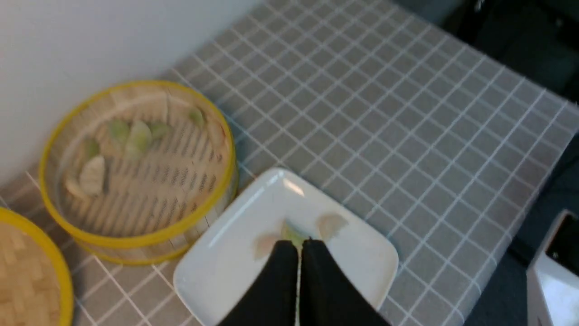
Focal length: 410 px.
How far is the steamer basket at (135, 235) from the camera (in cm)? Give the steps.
Physical size ≈ 26.5 cm
Edge pixels: (75, 239), (204, 97)
Size in pixels = √((204 - 75)² + (239 - 97)²) = 192 px
Depth = focal length × physical size / size in pixels = 410 × 26.5 / 192 = 56.6 cm
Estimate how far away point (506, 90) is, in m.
0.739
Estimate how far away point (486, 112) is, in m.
0.710
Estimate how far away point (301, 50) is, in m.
0.776
